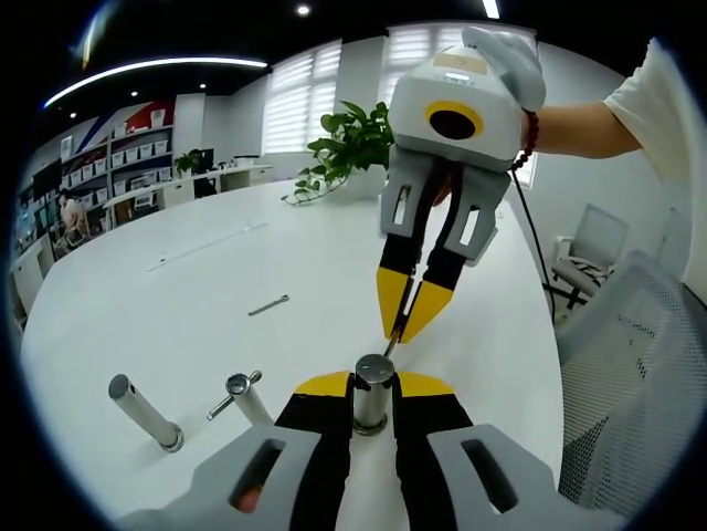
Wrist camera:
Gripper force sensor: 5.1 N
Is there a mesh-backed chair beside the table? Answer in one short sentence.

Yes, there is a mesh-backed chair on the right side of the table.

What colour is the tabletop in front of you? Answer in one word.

White

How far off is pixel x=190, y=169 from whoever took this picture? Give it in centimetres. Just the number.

218.1

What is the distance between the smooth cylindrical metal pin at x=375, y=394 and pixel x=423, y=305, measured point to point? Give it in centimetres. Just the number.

5.9

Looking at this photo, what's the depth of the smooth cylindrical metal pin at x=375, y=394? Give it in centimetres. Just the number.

10.4

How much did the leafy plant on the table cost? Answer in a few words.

Can't tell from the photo.

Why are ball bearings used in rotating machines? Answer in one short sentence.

Ball bearings reduce friction between moving parts so they can turn smoothly.

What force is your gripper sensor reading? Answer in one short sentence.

The gripper force sensor is reading 5.1 N.

